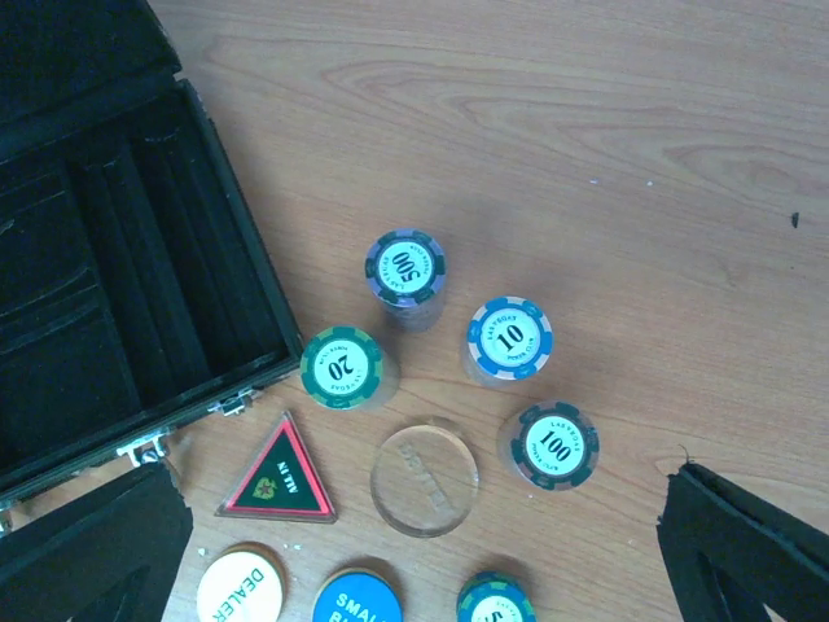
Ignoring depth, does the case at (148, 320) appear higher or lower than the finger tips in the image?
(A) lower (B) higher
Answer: B
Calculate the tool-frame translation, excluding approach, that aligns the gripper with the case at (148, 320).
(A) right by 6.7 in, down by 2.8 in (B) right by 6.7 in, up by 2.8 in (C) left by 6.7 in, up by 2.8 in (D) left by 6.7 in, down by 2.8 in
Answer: D
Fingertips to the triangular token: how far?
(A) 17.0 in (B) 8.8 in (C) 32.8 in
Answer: B
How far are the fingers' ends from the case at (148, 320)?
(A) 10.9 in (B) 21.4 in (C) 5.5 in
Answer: A
